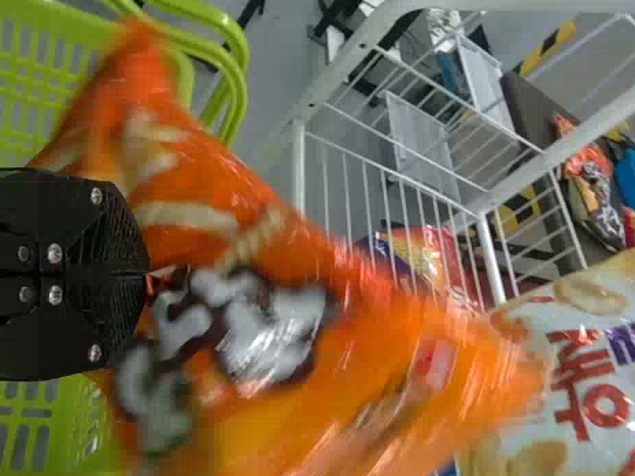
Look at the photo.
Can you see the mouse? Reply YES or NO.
NO

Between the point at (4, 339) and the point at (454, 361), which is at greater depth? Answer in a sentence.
The point at (454, 361) is farther.

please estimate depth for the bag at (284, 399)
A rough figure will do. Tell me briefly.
165 mm or so.

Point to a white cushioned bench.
I can't find the white cushioned bench in this picture.

